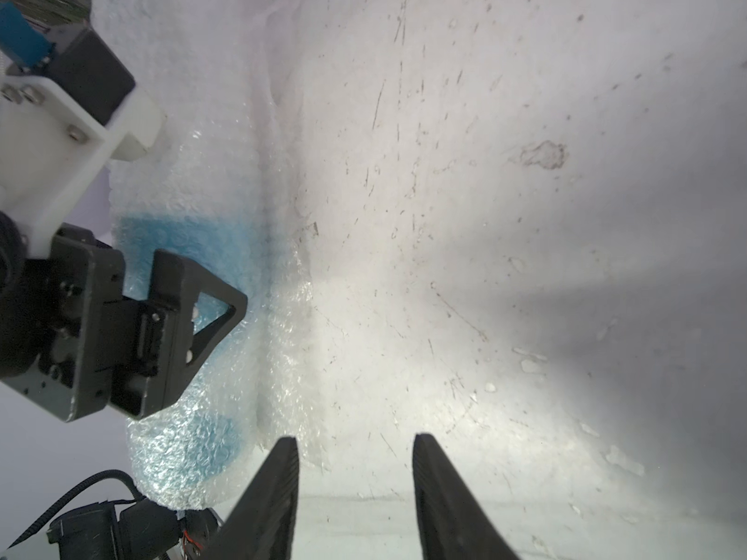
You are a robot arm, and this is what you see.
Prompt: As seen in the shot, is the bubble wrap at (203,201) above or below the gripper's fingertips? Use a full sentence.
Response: In the shot, the bubble wrap at (203,201) is above the gripper's fingertips.

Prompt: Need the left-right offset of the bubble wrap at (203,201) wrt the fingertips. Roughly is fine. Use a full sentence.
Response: Relative to the jaws, the side-to-side position of the bubble wrap at (203,201) is 9 centimeters left.

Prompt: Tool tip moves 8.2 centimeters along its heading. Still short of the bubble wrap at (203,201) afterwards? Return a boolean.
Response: true

